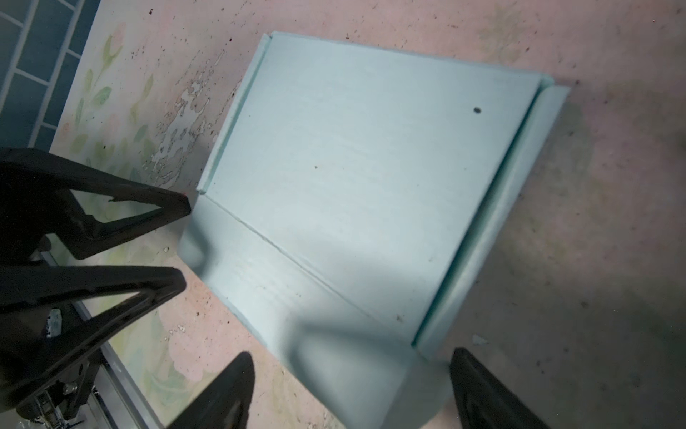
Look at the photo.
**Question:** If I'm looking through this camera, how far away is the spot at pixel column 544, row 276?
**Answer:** 110 millimeters.

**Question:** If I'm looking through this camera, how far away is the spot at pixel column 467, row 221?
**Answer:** 87 millimeters.

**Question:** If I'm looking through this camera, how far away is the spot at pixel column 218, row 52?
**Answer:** 234 millimeters.

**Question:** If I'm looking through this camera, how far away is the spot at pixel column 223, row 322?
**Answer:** 186 millimeters.

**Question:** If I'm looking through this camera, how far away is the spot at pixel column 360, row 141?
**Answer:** 109 millimeters.

